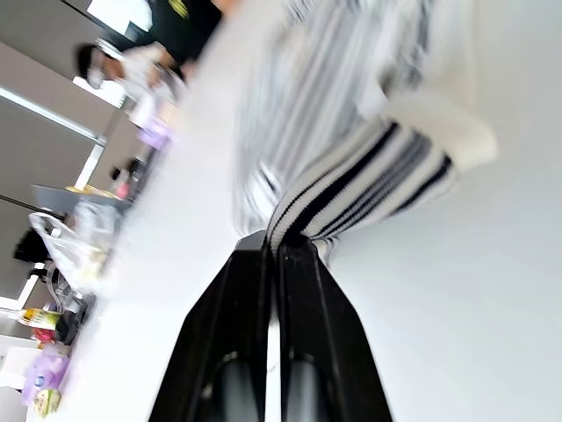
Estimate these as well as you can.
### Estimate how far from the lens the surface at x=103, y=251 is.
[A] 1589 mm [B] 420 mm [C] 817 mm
C

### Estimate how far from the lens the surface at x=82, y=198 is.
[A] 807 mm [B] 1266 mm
A

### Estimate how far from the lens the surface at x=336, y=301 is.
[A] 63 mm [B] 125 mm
A

